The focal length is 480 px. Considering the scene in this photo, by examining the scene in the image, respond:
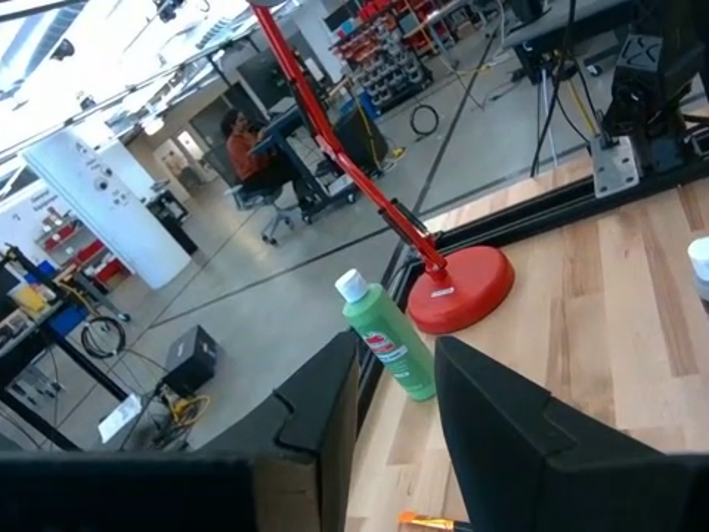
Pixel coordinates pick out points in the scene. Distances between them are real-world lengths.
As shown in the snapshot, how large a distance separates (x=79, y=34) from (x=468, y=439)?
6271mm

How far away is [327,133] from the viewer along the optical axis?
64.5 centimetres

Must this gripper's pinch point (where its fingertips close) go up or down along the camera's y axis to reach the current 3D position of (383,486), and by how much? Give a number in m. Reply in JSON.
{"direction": "down", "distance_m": 0.194}

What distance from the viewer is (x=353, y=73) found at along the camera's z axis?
5443mm

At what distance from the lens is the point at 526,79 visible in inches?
166.01

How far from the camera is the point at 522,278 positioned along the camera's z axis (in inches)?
23.37

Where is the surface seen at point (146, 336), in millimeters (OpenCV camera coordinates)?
(-2028, 686, 4646)

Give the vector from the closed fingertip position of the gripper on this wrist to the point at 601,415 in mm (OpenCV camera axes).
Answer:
(191, 102, 275)

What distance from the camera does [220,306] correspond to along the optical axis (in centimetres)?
410.2

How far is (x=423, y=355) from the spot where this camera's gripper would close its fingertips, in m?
0.413

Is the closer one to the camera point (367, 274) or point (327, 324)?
point (327, 324)

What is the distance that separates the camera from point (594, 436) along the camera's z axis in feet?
0.203

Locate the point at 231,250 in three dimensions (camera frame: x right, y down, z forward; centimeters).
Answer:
(-139.4, -17.4, 540.9)

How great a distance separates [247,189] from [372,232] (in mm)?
1567

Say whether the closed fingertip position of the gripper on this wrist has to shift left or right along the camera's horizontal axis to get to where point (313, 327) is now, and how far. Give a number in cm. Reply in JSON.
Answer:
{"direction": "left", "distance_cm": 24.9}

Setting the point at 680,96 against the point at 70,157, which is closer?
the point at 680,96

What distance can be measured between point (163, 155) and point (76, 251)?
1.458 metres

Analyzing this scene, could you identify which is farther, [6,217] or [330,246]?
[6,217]

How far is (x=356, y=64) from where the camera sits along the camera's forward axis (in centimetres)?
546.8

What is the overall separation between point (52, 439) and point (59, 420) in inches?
56.85

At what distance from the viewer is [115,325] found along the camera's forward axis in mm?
3031

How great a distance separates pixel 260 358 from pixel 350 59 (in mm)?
3899

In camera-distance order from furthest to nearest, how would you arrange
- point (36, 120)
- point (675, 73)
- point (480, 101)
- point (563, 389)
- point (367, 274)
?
point (36, 120) → point (480, 101) → point (367, 274) → point (675, 73) → point (563, 389)

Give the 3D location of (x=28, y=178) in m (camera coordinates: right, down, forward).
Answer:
(-3.495, -0.943, 5.082)

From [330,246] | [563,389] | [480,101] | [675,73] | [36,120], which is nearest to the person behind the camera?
[563,389]

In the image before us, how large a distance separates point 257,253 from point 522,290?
4327 mm

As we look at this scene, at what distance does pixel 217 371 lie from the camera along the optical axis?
10.275ft
